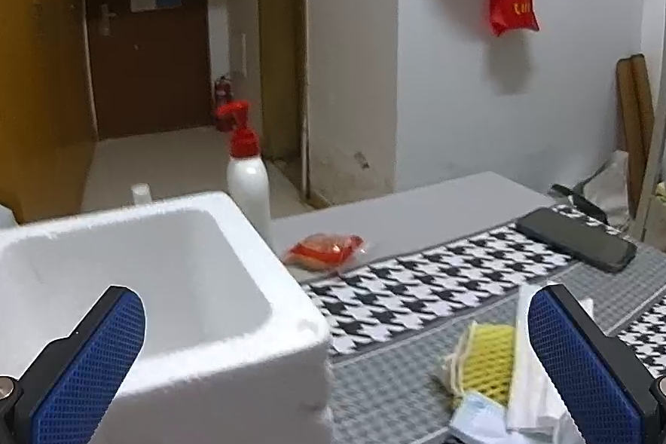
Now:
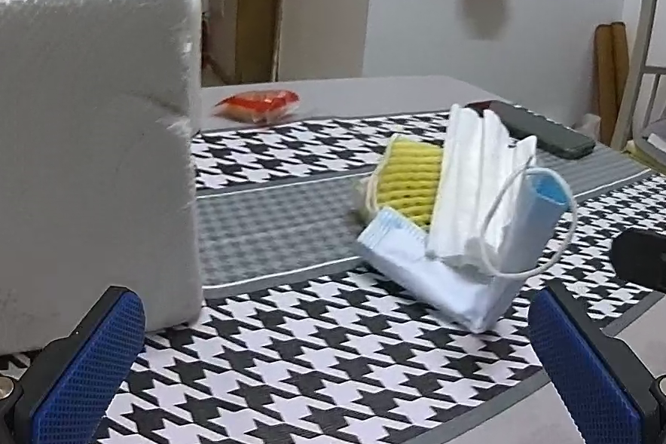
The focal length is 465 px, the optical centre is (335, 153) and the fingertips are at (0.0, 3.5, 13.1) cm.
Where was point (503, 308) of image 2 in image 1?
out of view
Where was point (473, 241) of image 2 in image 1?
[544, 418]
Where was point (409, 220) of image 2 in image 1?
[490, 399]
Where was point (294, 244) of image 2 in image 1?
[393, 422]
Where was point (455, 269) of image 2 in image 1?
[528, 435]
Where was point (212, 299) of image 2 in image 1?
out of view
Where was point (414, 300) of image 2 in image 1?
out of view
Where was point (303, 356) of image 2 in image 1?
out of view
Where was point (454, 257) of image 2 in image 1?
[528, 428]
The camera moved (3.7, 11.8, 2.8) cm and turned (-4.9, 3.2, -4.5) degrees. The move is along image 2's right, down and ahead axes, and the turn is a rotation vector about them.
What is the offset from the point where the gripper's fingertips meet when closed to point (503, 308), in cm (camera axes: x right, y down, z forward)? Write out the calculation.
Same point in image 1: out of view, so can't triangulate
Depth: about 21.7 cm
Right of the camera: about 8.6 cm
Down from the camera: about 7.9 cm
Offset = (right, down, depth) - fingertips = (8.6, 7.9, 21.7) - (0.0, 3.5, 13.1) = (8.6, 4.4, 8.6) cm
Between the fingers? no
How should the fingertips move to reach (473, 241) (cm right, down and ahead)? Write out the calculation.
Same point in image 1: (544, 418)
Lens distortion: too large to triangulate
Depth: about 25.6 cm
Right of the camera: about 8.0 cm
Down from the camera: about 5.1 cm
Offset = (right, down, depth) - fingertips = (8.0, 5.1, 25.6) - (0.0, 3.5, 13.1) = (8.0, 1.6, 12.5) cm
Between the fingers? no
